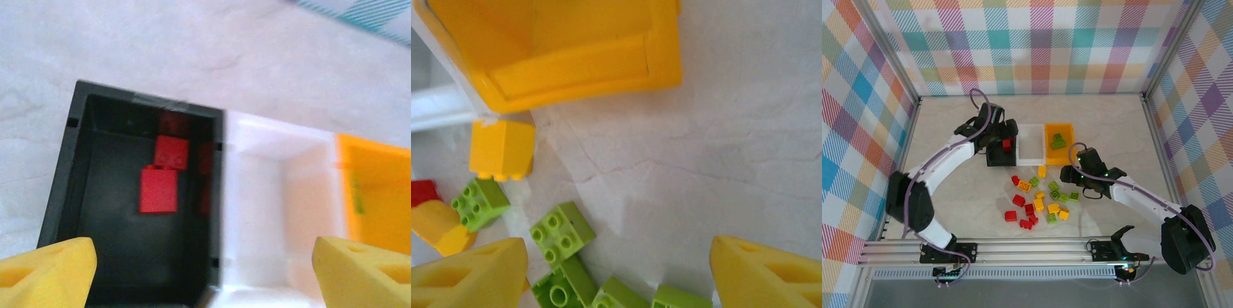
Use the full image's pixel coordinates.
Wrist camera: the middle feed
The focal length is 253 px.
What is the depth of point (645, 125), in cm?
16.7
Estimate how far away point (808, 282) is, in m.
0.064
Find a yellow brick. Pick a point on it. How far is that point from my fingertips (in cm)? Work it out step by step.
Where the fingertips would meet: pixel (617, 250), depth ≈ 9.3 cm
Yellow brick: pixel (501, 149), depth ≈ 17.1 cm
Ahead = object depth - fingertip depth = 17.1 - 9.3 = 7.8 cm
Right of the fingertips ≈ -7.7 cm
Down from the fingertips ≈ -3.9 cm
Total distance = sqrt(ahead^2 + right^2 + down^2) = sqrt(7.8^2 + (-7.7)^2 + (-3.9)^2) = 11.6 cm
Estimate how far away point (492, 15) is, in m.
0.152
